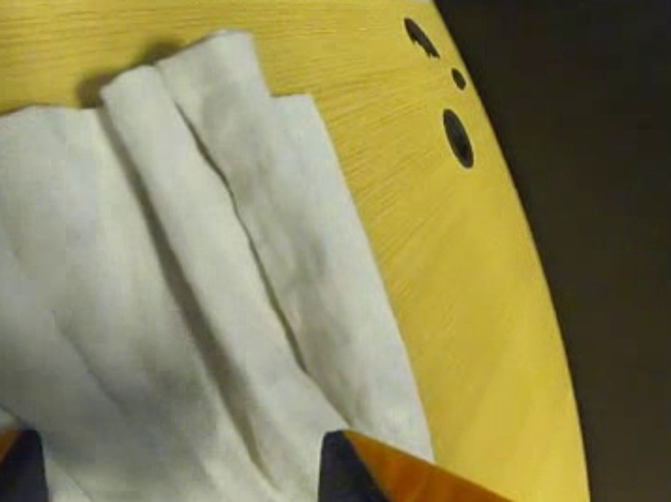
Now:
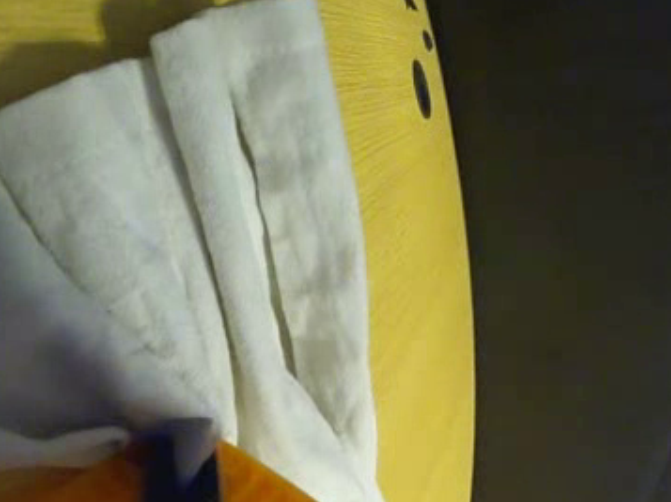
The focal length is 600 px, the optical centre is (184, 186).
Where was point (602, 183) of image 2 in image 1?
[664, 192]
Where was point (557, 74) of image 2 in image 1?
[596, 88]
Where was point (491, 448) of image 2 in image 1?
[604, 463]
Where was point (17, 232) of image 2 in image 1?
moved
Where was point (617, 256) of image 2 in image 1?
out of view
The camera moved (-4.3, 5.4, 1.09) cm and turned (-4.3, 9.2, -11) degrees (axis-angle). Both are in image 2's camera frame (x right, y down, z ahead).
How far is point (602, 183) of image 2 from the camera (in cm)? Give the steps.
Same point in image 1: (664, 192)
Lens distortion: too large to triangulate
Estimated depth ≈ 49.0 cm
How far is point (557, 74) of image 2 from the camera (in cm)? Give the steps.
Same point in image 1: (596, 88)
Lens distortion: too large to triangulate
Estimated depth ≈ 51.2 cm
